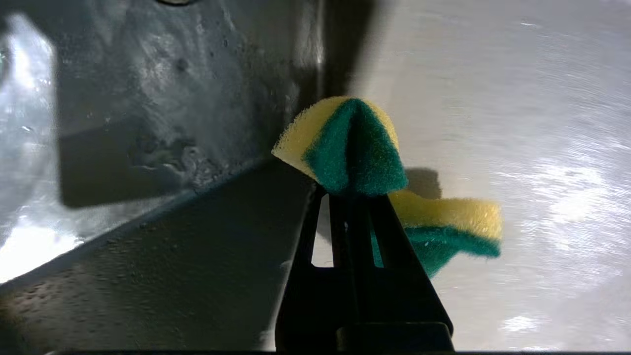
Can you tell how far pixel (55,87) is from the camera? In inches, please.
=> 10.1 in
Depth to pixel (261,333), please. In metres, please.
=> 0.255 m
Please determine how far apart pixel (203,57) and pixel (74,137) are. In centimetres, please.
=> 15.1 cm
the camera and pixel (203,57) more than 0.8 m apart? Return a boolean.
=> false
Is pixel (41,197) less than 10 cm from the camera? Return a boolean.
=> false
